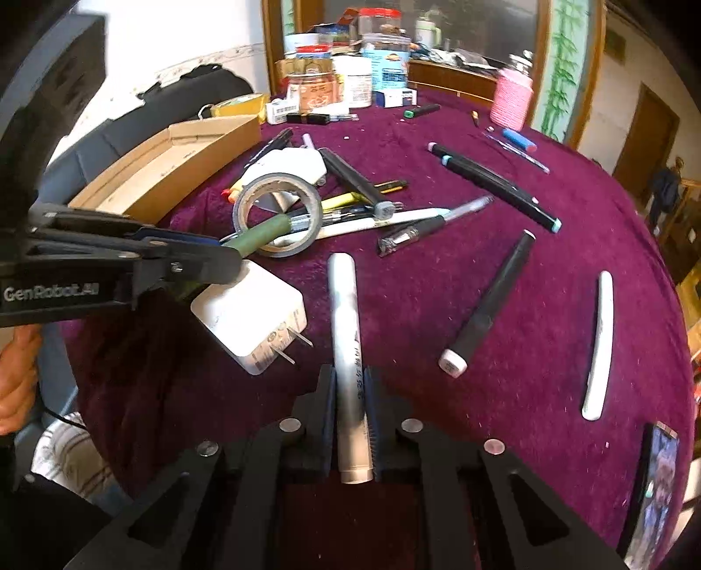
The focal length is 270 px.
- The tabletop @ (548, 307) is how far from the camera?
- approx. 15.2 cm
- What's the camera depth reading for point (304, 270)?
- approx. 17.0 cm
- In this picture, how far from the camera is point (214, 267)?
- approx. 11.6 cm
